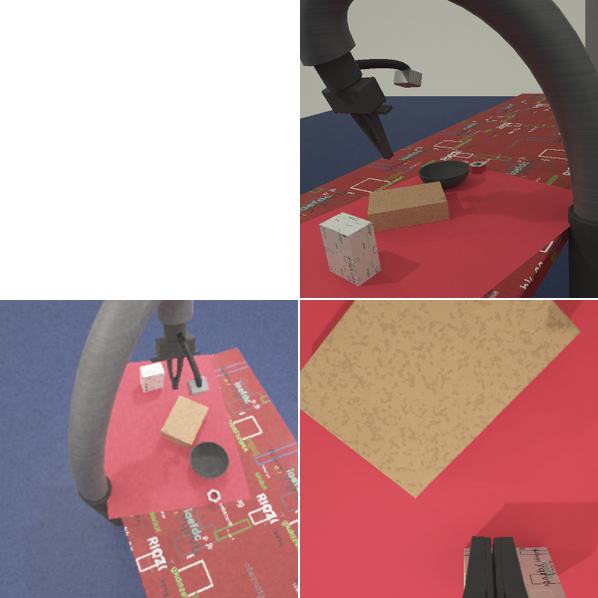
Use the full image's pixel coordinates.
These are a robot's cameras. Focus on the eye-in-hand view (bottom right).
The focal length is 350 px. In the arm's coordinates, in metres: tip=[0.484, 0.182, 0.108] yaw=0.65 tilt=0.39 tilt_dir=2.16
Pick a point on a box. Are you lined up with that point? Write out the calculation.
Box: pixel (425, 376)
Going straight down, the gripper lands at: (473, 429)
Error right in the picture ≈ -0.028 m
Error up in the picture ≈ 0.040 m
Picture right, in the arm's axes = (cos(yaw), sin(yaw)) = (cos(0.65), sin(0.65)) = (0.796, 0.605)
Picture up, in the arm's axes = (-sin(yaw), cos(yaw)) = (-0.605, 0.796)
Move = error right × picture right + error up × picture up = -0.028 × (0.796, 0.605) + 0.040 × (-0.605, 0.796) = (-0.046, 0.015) m
Goal = tip + move = (0.484, 0.182) + (-0.046, 0.015) = (0.438, 0.197) m
Length of the move = √((-0.046)² + 0.015²) = 0.048 m
Lined up (within 0.02 m)? 0.048 ≥ 0.02, so no
